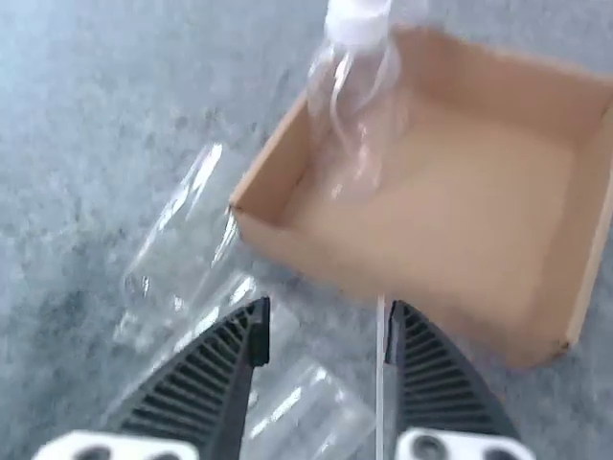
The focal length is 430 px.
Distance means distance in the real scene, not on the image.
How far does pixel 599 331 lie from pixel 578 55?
20.3cm

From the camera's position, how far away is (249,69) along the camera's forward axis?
31.6 centimetres

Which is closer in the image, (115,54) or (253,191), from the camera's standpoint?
(253,191)

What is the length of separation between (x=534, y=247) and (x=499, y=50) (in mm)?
112

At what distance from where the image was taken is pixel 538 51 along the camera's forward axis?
1.025 feet

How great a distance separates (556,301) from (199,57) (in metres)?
0.285

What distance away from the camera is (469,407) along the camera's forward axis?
87mm

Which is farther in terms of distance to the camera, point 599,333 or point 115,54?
point 115,54

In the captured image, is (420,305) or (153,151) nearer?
(420,305)

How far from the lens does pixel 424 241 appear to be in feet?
0.797

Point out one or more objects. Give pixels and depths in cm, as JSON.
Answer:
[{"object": "cardboard box", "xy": [478, 211], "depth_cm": 25.0}]

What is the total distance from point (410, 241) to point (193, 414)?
0.179 metres

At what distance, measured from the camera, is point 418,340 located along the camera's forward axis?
0.359ft

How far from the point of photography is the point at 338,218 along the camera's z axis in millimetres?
252

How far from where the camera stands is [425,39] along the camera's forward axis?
0.256 m

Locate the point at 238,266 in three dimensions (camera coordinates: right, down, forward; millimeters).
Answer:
(-43, 20, 241)

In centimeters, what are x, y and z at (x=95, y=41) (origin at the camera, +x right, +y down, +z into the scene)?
(-17.3, -14.8, 33.9)

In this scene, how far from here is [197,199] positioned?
0.865ft
